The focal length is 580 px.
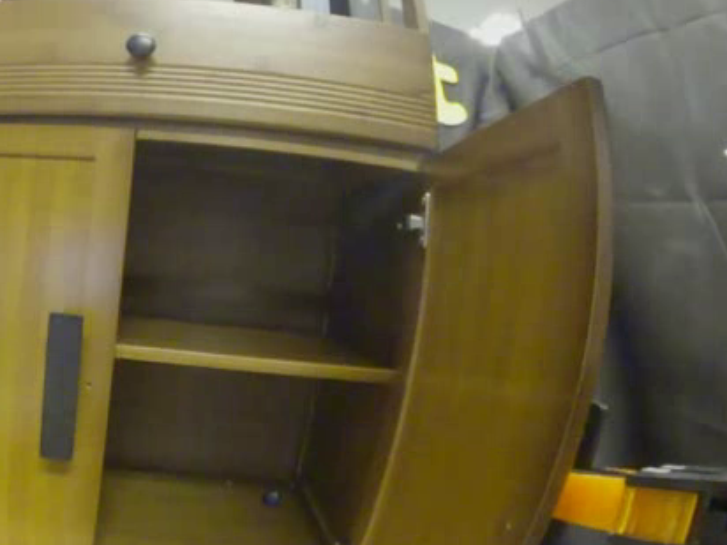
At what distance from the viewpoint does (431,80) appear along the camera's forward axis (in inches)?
23.02

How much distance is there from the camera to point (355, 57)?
1.856 ft

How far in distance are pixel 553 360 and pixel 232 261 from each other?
670 millimetres

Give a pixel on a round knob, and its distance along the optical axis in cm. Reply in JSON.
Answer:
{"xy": [140, 46], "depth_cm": 48.0}

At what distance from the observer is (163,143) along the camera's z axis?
0.53 m

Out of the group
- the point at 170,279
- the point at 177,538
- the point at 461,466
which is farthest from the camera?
the point at 170,279

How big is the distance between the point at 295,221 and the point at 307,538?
568 mm

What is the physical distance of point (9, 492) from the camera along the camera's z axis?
462 millimetres

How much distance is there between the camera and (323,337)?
2.887ft

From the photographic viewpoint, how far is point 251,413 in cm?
91.9

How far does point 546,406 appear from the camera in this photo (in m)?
0.35

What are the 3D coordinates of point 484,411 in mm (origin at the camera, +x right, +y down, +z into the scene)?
(101, 113, 424)

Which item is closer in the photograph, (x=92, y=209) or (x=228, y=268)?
(x=92, y=209)

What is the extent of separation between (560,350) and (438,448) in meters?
0.18

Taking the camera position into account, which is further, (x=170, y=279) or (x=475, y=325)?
(x=170, y=279)

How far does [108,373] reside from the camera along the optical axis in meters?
0.49

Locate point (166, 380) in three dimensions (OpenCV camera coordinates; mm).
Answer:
(-322, 204, 880)

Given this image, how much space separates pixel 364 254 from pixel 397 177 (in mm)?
172

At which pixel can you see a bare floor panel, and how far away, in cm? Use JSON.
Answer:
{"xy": [198, 528], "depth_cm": 69.0}
